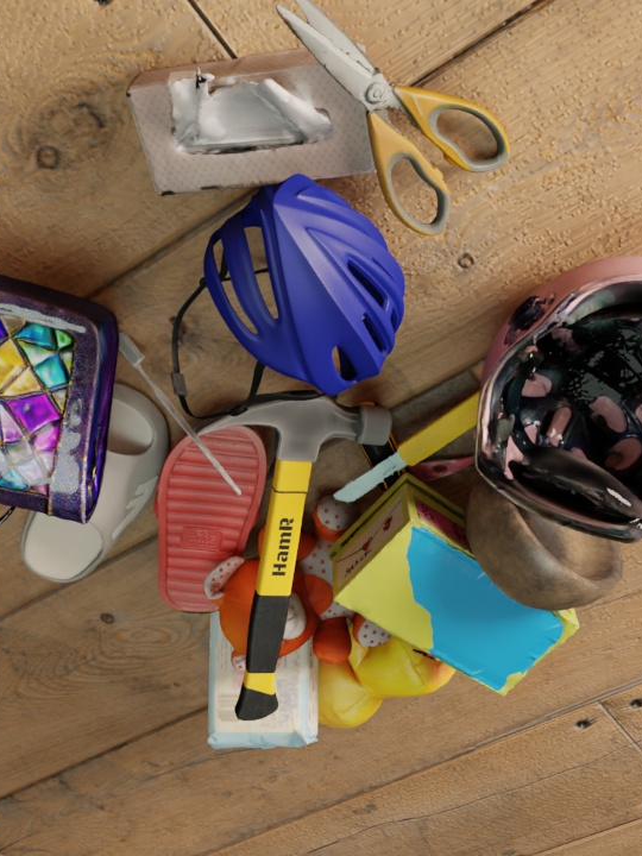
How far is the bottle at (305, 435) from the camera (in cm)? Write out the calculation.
Edges: (311, 399), (312, 465)
Actual size parallel to the image plane ≈ 6.3 cm
Size in the image = √((312 - 311)² + (465 - 399)²) = 66 px
Focal length ≈ 1090 px
Depth = focal length · actual size / size in the image = 1090 · 6.3 / 66 = 104.0 cm
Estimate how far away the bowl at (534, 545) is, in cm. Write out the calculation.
Edges: (465, 509), (620, 580)
Actual size parallel to the image plane ≈ 15.8 cm
Size in the image = √((620 - 465)² + (580 - 509)²) = 170 px
Depth = focal length · actual size / size in the image = 1090 · 15.8 / 170 = 101.3 cm
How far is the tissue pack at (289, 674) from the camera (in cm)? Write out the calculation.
Edges: (215, 614), (215, 749)
Actual size parallel to the image plane ≈ 14.3 cm
Size in the image = 749 - 614 = 135 px
Depth = focal length · actual size / size in the image = 1090 · 14.3 / 135 = 115.5 cm
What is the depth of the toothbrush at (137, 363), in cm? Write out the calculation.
Edges: (118, 335), (238, 495)
Actual size parallel to the image plane ≈ 17.9 cm
Size in the image = √((238 - 118)² + (495 - 335)²) = 200 px
Depth = focal length · actual size / size in the image = 1090 · 17.9 / 200 = 97.6 cm
